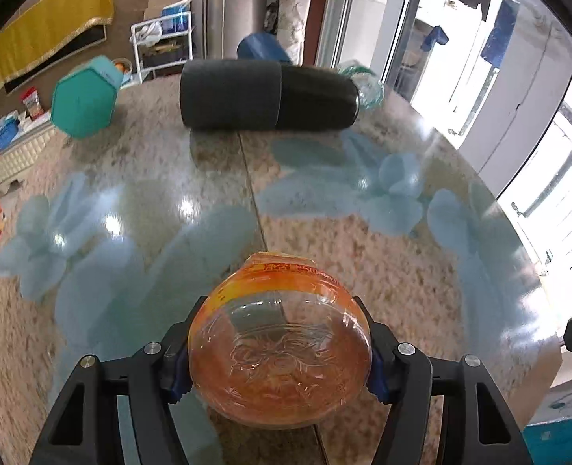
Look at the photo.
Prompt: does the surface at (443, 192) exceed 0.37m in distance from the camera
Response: nope

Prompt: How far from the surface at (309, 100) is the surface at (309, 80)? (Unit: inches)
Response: 0.8in

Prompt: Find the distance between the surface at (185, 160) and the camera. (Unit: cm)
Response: 20.8cm

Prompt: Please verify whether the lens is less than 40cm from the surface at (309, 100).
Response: yep

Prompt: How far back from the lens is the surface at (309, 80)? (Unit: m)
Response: 0.197m

